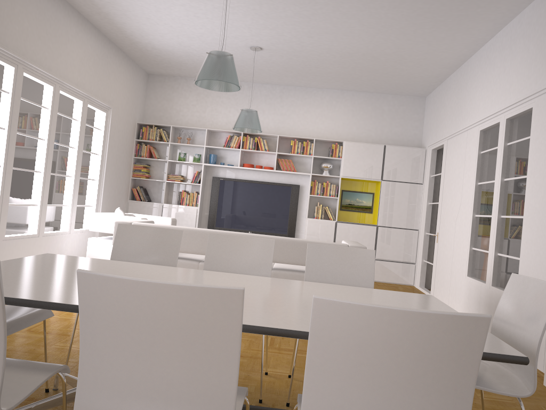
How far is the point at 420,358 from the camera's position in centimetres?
127

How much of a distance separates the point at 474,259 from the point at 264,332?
485 cm

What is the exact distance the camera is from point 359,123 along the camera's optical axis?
8992 mm

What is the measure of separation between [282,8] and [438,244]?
4.16m

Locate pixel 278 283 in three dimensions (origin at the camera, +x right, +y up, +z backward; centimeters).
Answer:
(3, -50, -271)

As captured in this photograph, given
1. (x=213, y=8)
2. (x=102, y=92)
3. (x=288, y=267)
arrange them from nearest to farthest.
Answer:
(x=288, y=267) < (x=213, y=8) < (x=102, y=92)

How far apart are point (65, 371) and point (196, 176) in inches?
280

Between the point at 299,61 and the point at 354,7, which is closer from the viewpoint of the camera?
the point at 354,7

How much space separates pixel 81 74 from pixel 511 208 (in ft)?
18.7

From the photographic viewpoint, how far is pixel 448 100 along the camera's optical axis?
7.46 meters

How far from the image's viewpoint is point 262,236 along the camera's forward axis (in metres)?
4.83

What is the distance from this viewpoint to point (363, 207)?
8.84 metres

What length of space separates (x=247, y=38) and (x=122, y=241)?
168 inches

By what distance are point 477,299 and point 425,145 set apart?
3.78m

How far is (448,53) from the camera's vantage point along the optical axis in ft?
21.4

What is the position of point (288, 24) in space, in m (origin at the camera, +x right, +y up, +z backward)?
(0.20, 2.19, -6.06)

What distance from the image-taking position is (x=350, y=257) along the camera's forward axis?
330 centimetres

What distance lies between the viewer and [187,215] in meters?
8.73

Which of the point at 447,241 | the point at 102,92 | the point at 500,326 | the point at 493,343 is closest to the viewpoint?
the point at 493,343

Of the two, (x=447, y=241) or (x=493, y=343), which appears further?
(x=447, y=241)

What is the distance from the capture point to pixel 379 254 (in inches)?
335

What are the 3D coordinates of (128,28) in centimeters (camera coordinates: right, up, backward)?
(-208, 239, -680)

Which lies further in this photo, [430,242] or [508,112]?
[430,242]
